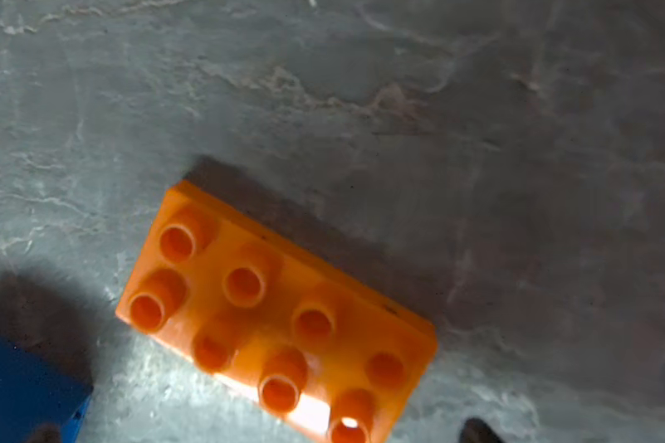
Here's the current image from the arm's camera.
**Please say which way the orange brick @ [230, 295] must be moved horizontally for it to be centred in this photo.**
Right.

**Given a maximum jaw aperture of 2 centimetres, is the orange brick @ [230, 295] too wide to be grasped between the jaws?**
Yes.

